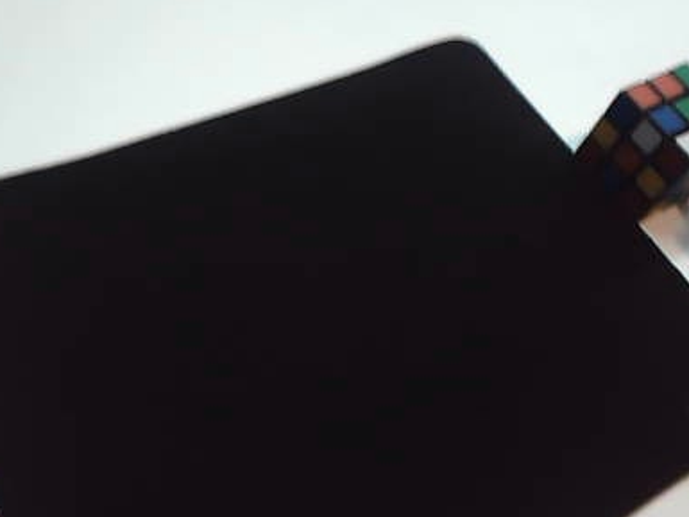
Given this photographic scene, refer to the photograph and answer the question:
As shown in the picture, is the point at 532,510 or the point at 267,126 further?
the point at 267,126

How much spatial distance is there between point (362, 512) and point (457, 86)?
274 mm

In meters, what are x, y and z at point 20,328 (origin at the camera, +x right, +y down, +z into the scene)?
(-0.147, 0.032, 0.363)

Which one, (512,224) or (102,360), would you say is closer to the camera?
(102,360)

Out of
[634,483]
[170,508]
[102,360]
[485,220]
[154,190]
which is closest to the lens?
[170,508]

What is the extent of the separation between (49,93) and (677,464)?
376 millimetres

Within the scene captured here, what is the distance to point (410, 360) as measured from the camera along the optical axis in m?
0.40

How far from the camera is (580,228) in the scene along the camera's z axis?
18.39 inches

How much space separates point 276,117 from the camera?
0.46 metres

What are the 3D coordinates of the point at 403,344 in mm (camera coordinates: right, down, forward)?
(29, 42, 402)

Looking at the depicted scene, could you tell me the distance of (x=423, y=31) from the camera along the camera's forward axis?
534mm

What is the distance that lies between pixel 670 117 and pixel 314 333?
0.23m

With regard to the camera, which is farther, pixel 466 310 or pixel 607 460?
pixel 466 310

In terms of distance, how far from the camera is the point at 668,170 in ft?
1.47

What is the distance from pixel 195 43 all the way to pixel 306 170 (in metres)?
0.11

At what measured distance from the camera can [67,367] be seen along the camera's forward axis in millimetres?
358

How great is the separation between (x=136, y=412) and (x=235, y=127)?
0.17 metres

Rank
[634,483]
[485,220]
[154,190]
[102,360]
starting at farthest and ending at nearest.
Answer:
[485,220]
[154,190]
[634,483]
[102,360]

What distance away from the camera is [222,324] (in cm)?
38.6

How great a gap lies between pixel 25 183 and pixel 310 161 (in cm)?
15.0

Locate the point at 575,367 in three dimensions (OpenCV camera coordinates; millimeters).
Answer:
(116, 55, 417)

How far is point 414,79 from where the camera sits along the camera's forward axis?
0.50 m

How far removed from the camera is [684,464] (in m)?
0.40
